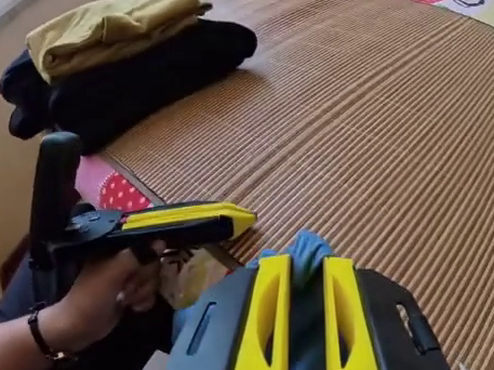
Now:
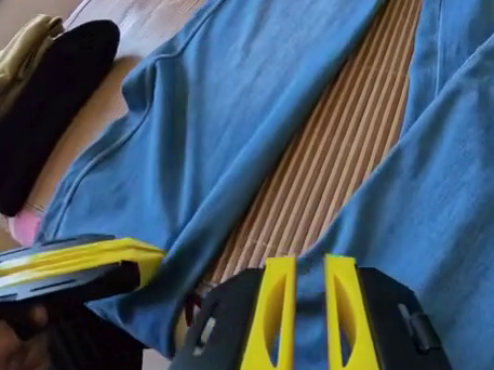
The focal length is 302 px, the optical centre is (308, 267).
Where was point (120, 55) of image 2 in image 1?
[244, 66]
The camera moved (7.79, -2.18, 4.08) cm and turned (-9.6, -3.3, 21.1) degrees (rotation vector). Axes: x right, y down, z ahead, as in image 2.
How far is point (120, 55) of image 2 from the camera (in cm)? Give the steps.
Match in image 1: (244, 66)
Lens distortion: too large to triangulate
Depth ≈ 35.1 cm
